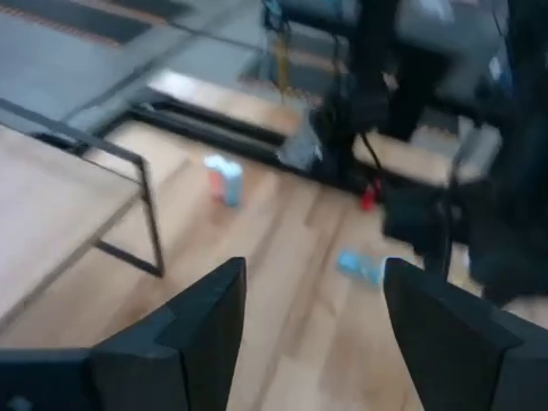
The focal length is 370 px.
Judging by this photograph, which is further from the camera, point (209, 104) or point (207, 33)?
point (207, 33)

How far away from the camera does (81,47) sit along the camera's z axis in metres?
2.511

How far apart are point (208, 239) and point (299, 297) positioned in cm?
14.3

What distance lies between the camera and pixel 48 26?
2.660 meters

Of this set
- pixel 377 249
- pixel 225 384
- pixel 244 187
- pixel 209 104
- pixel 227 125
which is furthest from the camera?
pixel 209 104

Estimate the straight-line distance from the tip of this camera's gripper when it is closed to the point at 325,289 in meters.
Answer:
0.359

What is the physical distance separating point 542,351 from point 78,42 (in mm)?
3075

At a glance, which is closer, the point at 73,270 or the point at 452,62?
the point at 73,270

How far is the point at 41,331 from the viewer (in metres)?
0.386

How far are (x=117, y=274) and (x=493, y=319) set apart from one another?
0.442 m

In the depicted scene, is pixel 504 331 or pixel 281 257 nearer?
pixel 504 331

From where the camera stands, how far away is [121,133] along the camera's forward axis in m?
0.627

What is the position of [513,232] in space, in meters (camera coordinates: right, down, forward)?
(0.182, 0.020, 0.275)

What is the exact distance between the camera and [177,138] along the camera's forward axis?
0.630 m

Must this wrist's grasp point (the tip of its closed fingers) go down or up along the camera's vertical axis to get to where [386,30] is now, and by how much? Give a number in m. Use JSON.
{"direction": "up", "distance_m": 0.231}

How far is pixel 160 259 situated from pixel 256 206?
6.63 inches

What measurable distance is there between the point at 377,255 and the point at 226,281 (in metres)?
0.442

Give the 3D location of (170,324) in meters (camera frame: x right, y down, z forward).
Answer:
(-0.018, 0.021, 0.066)

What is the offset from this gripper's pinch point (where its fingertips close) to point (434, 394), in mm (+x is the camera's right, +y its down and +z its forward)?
(21, 20, -32)

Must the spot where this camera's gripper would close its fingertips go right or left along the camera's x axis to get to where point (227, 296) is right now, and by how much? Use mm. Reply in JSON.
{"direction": "left", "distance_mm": 23}

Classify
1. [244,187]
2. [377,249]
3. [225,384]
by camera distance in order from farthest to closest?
1. [244,187]
2. [377,249]
3. [225,384]

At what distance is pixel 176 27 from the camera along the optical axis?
2881 millimetres

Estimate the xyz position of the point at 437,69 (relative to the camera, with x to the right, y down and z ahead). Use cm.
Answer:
(32.5, -27.0, 72.3)

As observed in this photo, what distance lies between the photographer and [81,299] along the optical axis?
1.363ft

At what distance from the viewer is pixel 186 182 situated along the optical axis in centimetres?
56.2

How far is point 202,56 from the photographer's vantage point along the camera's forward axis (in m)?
2.609

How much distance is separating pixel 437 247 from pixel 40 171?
1.200 feet
